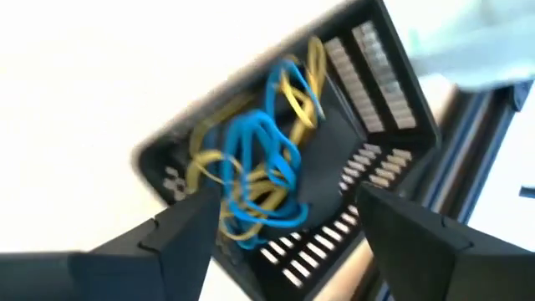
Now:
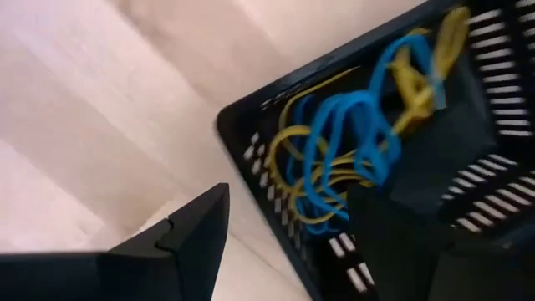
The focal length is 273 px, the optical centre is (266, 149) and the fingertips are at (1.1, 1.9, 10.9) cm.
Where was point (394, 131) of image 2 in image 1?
[292, 142]
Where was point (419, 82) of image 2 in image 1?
[300, 99]
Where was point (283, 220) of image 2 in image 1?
[217, 241]
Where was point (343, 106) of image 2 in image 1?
[248, 127]
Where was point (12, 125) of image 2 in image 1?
out of view
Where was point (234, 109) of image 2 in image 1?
[148, 144]
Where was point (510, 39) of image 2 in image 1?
[353, 56]
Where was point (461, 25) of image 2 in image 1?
[320, 48]
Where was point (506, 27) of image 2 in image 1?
[347, 48]
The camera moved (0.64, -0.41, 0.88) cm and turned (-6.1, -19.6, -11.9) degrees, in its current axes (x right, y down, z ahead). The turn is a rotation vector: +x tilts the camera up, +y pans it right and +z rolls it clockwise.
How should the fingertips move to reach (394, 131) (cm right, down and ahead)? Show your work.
Match in image 1: (292, 142)
Lens distortion: small
With the camera's turn undone = (292, 142) rotated by (6.1, 19.6, 11.9) degrees = (398, 127)
Disparity in x = 398 - 394 = 4 px, too small to triangulate
Depth by eye ~ 12.9 cm
Right of the camera = (x - centre x) * depth / focal length = (394 - 266) * 12.9 / 273 = 6.0 cm
Down from the camera = (y - centre y) * depth / focal length = (131 - 149) * 12.9 / 273 = -0.9 cm
Offset = (right, down, depth) - fingertips = (6.0, -0.9, 12.9) - (1.1, 1.9, 10.9) = (4.9, -2.8, 2.0) cm
If I closed now, would that point be between the fingertips? no
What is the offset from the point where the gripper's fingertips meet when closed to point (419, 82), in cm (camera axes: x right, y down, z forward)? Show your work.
Match in image 1: (300, 99)
Lens distortion: small
With the camera's turn undone = (300, 99) rotated by (6.1, 19.6, 11.9) degrees = (420, 80)
Disparity in y = 80 - 82 = -2 px, too small to triangulate
Depth by eye ~ 12.4 cm
Right of the camera = (x - centre x) * depth / focal length = (419 - 266) * 12.4 / 273 = 6.9 cm
Down from the camera = (y - centre y) * depth / focal length = (82 - 149) * 12.4 / 273 = -3.0 cm
Offset = (right, down, depth) - fingertips = (6.9, -3.0, 12.4) - (1.1, 1.9, 10.9) = (5.8, -4.9, 1.5) cm
If I closed now, would that point be between the fingertips? no
